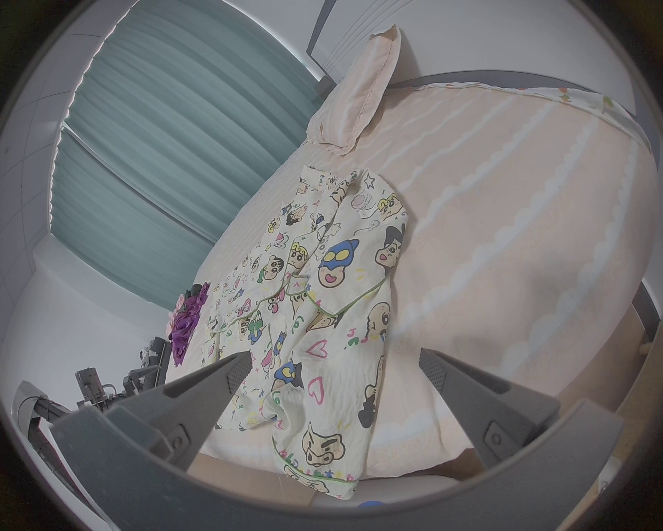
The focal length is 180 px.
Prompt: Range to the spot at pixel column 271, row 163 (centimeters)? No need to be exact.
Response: 136 cm

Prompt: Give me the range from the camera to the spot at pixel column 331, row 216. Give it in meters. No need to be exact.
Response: 0.28 m

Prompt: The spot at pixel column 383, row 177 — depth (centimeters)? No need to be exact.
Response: 27 cm

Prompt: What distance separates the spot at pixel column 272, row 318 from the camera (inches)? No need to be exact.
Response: 10 in

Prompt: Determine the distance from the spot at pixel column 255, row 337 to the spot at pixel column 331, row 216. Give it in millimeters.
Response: 234 mm

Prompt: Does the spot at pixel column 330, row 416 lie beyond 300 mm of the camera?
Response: no

